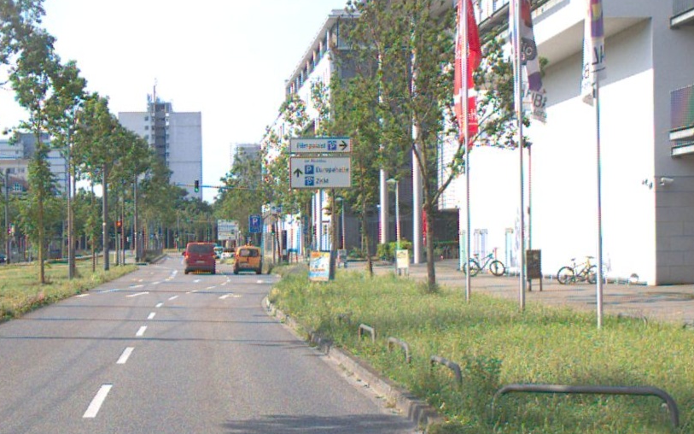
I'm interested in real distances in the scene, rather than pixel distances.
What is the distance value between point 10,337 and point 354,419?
41.8 feet

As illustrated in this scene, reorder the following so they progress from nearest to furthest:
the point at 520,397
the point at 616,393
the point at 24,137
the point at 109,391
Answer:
the point at 616,393 → the point at 520,397 → the point at 109,391 → the point at 24,137

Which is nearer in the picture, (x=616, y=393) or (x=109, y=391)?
(x=616, y=393)

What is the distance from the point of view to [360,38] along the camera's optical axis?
36.1m

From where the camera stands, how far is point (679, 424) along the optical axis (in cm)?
1082

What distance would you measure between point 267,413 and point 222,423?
2.87 feet

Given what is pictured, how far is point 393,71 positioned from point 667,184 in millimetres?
12674

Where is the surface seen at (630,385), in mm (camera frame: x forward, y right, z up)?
(13399, 2692, -1537)

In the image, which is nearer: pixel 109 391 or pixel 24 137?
pixel 109 391

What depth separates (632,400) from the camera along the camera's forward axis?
40.4 ft

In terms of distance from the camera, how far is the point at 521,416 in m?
11.5

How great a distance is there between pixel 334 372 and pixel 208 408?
183 inches

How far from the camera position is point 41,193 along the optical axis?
48946mm

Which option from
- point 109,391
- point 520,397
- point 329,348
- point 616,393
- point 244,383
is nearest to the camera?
point 616,393

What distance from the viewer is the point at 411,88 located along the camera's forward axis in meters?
37.1

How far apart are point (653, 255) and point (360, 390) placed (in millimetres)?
32098

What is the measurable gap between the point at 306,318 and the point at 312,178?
17308 mm

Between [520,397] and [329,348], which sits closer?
[520,397]

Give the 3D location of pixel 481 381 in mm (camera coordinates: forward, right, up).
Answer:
(13624, 1303, -1536)

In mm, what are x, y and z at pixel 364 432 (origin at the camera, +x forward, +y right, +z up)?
(12017, 147, -1791)

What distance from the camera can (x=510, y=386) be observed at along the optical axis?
14011mm

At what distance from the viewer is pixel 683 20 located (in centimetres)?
4506

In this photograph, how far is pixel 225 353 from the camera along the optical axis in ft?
68.5
